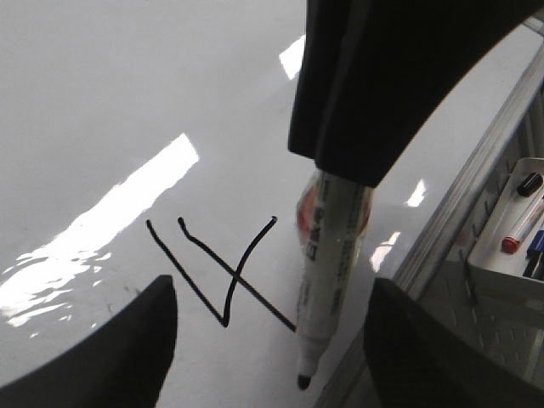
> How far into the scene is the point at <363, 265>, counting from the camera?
I'd estimate 25.5 cm.
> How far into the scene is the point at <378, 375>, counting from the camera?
I'd estimate 10.4 cm.
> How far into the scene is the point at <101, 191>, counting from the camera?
I'd estimate 24.2 cm.
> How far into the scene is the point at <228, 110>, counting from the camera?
I'd estimate 29.5 cm.
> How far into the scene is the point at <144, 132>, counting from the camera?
I'd estimate 26.9 cm.
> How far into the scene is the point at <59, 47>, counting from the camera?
I'd estimate 28.7 cm.
